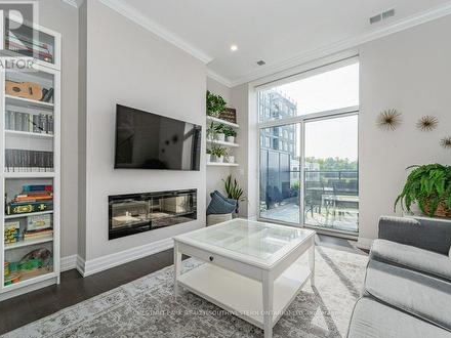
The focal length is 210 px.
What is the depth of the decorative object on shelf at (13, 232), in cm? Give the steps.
Endpoints: (12, 221), (12, 243)
True span ≈ 19.7 cm
Apparent span = 243 − 221 = 22 px
Depth = focal length × true span / apparent span = 210 × 19.7 / 22 = 188.0 cm
